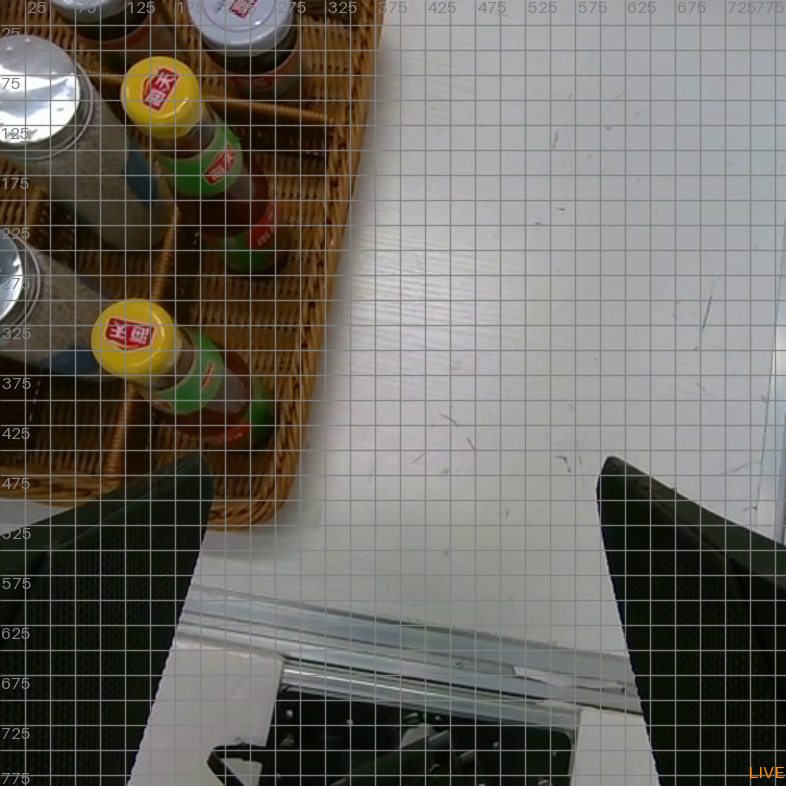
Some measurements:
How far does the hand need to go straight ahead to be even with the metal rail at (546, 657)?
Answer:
6.2 cm
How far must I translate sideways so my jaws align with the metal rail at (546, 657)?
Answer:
right by 8.6 cm
